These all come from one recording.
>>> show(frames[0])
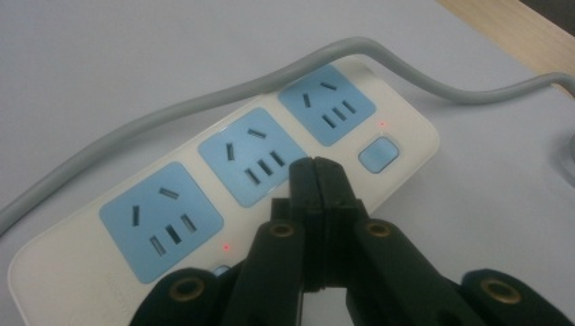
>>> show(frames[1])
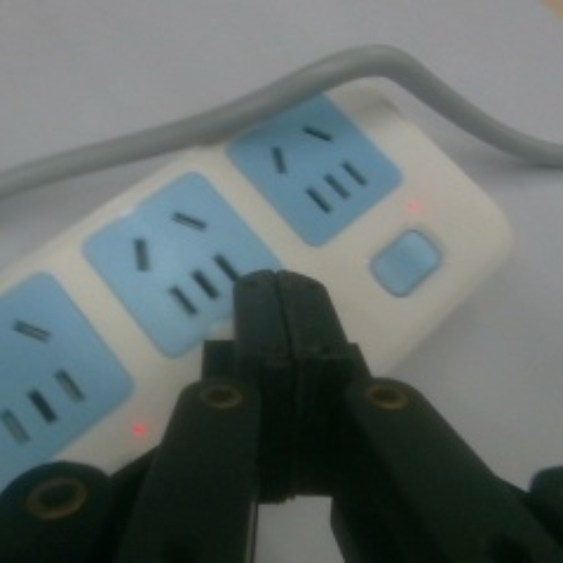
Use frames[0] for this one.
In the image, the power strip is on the left.
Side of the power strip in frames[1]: left.
